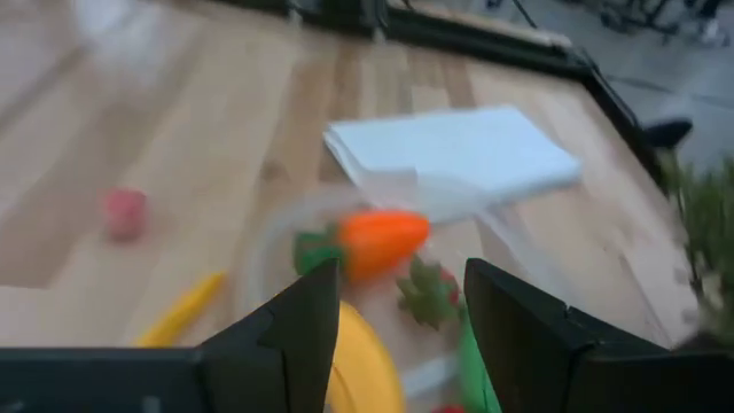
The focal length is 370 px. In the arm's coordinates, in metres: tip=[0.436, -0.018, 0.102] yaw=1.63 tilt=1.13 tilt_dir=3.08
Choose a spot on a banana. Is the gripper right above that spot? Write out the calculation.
Banana: pixel (361, 367)
Where the gripper would land: (349, 370)
Offset right in the picture ≈ 0.005 m
Offset up in the picture ≈ 0.001 m
Picture right, in the arm's axes = (cos(yaw), sin(yaw)) = (cos(1.63), sin(1.63)) = (-0.059, 0.998)
Picture up, in the arm's axes = (-sin(yaw), cos(yaw)) = (-0.998, -0.059)
Move = offset right × picture right + offset up × picture up = 0.005 × (-0.059, 0.998) + 0.001 × (-0.998, -0.059) = (-0.001, 0.005) m
New position = tip + move = (0.436, -0.018) + (-0.001, 0.005) = (0.435, -0.013) m
Distance to move = √((-0.001)² + 0.005²) = 0.005 m
Lined up (within 0.02 m)? 0.005 < 0.02, so yes
